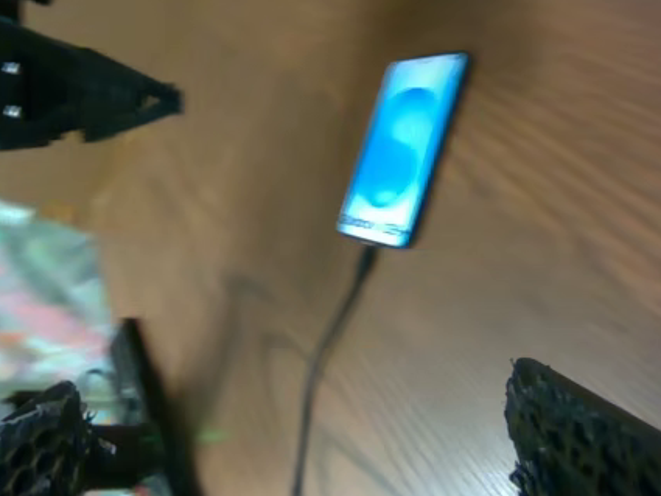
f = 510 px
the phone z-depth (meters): 0.40
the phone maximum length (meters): 0.15
